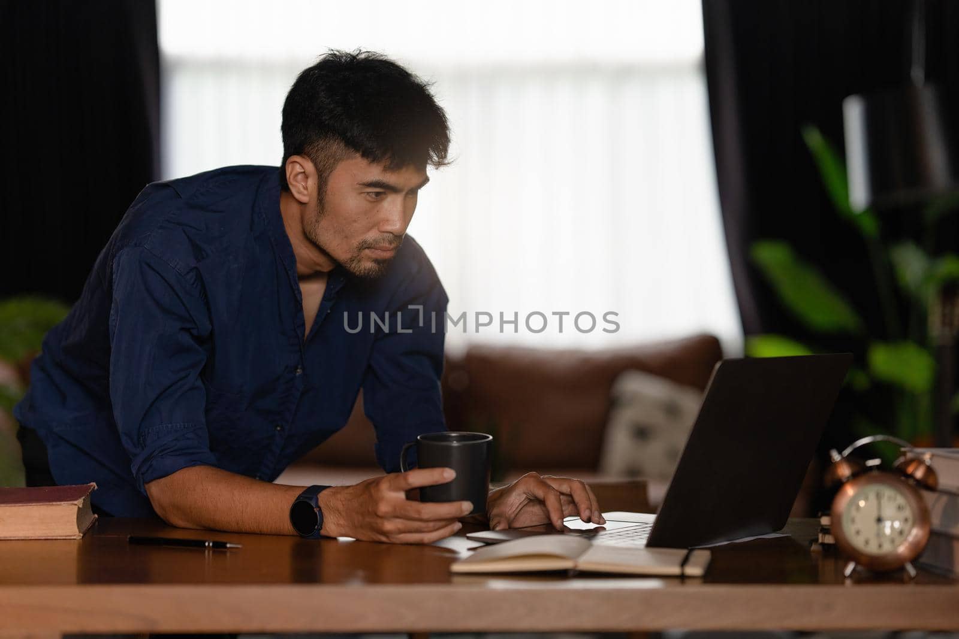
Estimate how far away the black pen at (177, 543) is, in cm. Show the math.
Edges: (127, 539), (240, 546)
True span across the line of sight ≈ 12.5 cm
Span in the image = √((240 − 127)² + (546 − 539)²) = 113 px
Focal length ≈ 2360 px
Depth = focal length × true span ÷ span in the image = 2360 × 12.5 ÷ 113 = 261.1 cm
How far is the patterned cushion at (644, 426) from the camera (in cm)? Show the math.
Edges: (661, 377), (626, 478)
True span across the line of sight ≈ 25.7 cm
Span in the image = √((661 − 626)² + (478 − 377)²) = 107 px
Depth = focal length × true span ÷ span in the image = 2360 × 25.7 ÷ 107 = 566.8 cm
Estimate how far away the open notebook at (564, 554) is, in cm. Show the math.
Edges: (457, 559), (708, 564)
True span across the line of sight ≈ 26.5 cm
Span in the image = √((708 − 457)² + (564 − 559)²) = 251 px
Depth = focal length × true span ÷ span in the image = 2360 × 26.5 ÷ 251 = 249.2 cm
